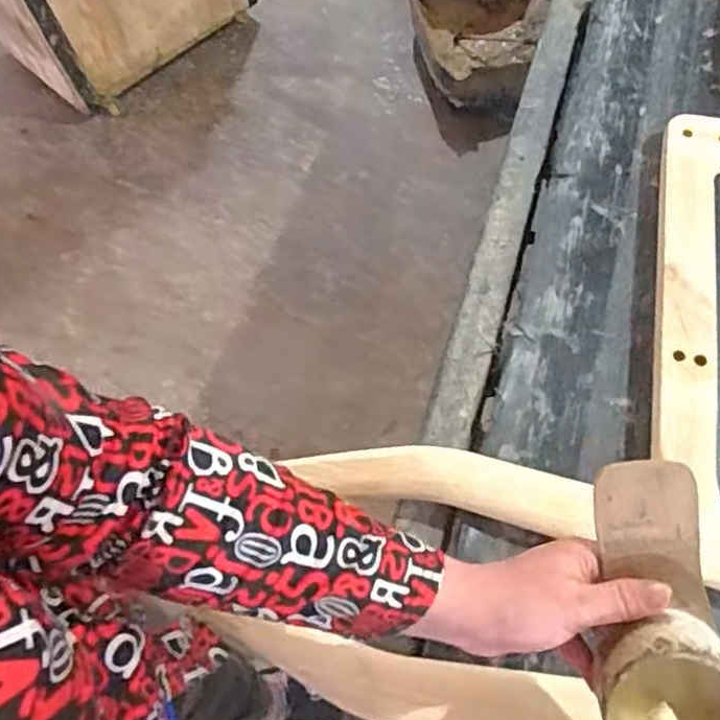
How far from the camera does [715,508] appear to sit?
0.546 meters

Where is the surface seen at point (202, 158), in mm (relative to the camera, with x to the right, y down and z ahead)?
(-369, -492, 1636)

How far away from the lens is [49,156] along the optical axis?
1.650 m

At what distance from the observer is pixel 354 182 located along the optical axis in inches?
63.31

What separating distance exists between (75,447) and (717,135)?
68.9 centimetres

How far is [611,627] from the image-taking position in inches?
16.54

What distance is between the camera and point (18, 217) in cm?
161.0

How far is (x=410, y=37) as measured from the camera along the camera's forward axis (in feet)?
5.618

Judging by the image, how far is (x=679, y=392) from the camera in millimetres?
587

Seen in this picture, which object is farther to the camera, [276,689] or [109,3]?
[109,3]

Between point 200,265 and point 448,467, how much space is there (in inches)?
42.57

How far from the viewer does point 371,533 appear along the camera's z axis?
16.29 inches

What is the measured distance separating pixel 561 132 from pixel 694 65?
20.6 cm

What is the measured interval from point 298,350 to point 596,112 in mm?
871

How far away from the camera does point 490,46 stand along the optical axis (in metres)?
1.692

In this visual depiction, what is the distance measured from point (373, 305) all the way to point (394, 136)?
0.474 meters

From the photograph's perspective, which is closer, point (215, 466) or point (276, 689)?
point (215, 466)

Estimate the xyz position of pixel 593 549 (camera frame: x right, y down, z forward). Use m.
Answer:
(0.148, 0.115, 0.438)

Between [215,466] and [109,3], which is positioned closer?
[215,466]

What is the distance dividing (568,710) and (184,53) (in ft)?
5.440

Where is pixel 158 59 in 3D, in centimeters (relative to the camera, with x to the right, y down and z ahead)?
(-48.4, -73.9, 163.7)

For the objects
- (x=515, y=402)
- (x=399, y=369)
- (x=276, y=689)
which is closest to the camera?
(x=515, y=402)

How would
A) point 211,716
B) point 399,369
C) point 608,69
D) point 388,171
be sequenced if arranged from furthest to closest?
point 388,171, point 399,369, point 211,716, point 608,69
